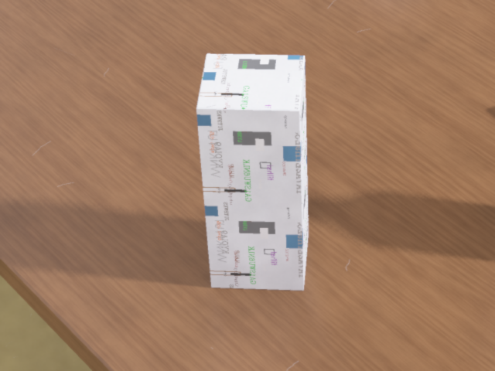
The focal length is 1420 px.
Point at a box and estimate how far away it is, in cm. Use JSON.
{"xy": [254, 169], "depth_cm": 108.7}
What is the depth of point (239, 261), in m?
1.154
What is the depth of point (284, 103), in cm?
105.1
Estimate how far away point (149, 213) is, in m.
1.250
